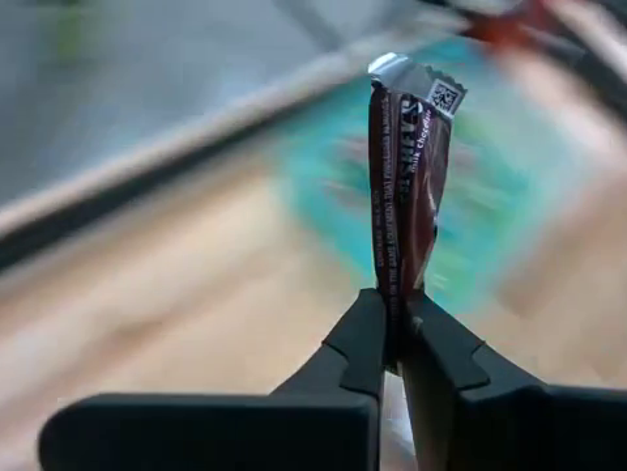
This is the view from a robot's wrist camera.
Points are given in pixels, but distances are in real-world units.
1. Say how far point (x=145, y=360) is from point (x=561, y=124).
Roughly 0.526 metres.
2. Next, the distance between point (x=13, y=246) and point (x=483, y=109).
That's roughly 0.466 metres.
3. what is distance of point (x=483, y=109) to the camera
Approximately 0.481 metres.
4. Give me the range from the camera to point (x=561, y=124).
0.508 metres or so.
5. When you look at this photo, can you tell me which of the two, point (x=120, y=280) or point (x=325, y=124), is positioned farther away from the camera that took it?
The more distant is point (x=325, y=124).
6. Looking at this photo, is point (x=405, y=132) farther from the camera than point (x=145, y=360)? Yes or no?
no
